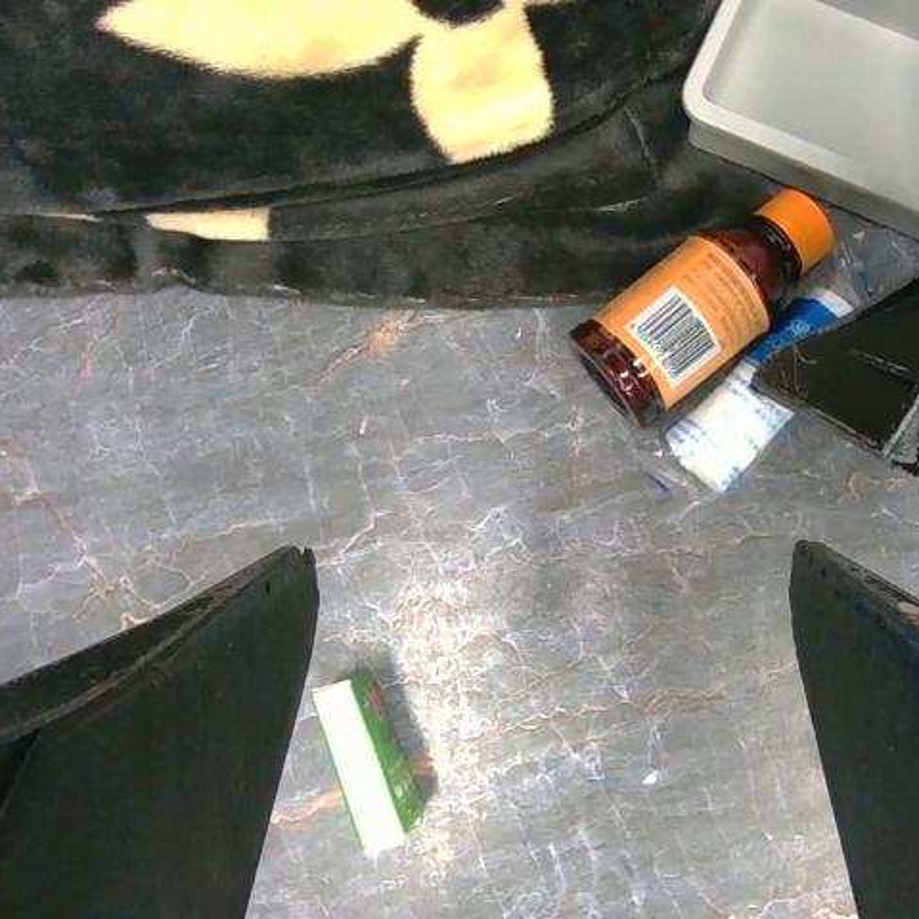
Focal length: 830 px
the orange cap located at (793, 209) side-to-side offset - right 0.086 meters
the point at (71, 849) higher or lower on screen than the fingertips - lower
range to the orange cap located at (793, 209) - 0.295 meters
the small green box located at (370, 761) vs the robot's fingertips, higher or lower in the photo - lower
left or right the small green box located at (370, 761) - left
